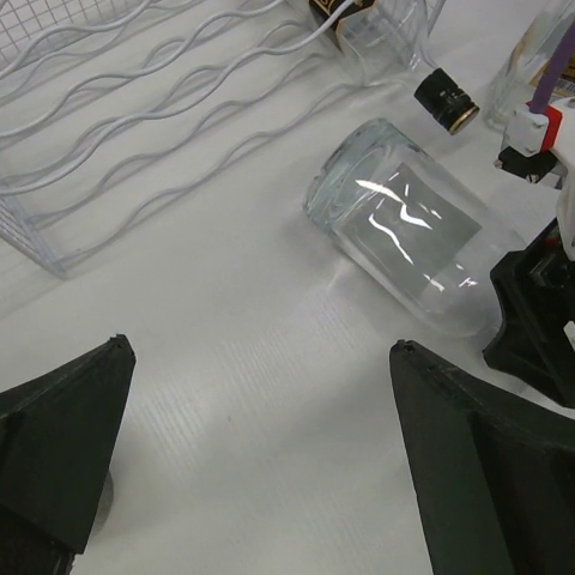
[request] If you covered the half of the photo that does show the dark cap seen at [445, 101], which half would stay visible, right or left?
[reply] left
[request] To bring the bottle seen at [435, 240] to the middle of the view, should the viewport pan right or left?
[reply] right
